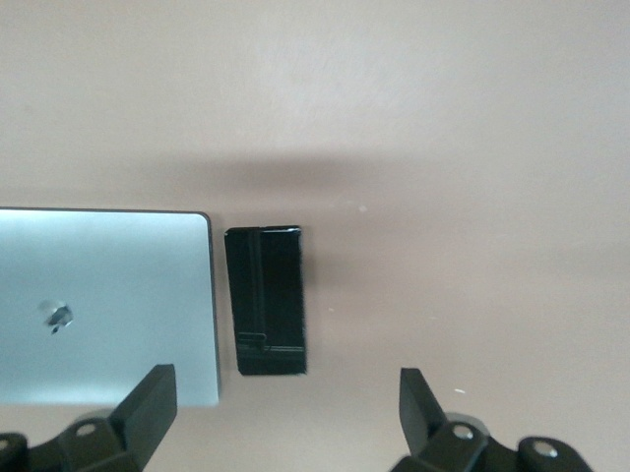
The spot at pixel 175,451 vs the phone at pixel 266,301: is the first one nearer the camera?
no
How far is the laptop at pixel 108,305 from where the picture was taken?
36.9 centimetres, roughly.
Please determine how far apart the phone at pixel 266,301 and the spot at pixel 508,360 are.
It comes to 26.3 centimetres.
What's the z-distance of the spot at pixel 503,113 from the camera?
Approximately 32.9 centimetres.
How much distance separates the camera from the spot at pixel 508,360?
About 40.0 centimetres.
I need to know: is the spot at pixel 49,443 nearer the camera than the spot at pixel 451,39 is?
yes
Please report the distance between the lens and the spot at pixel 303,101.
The depth is 32.6 centimetres.
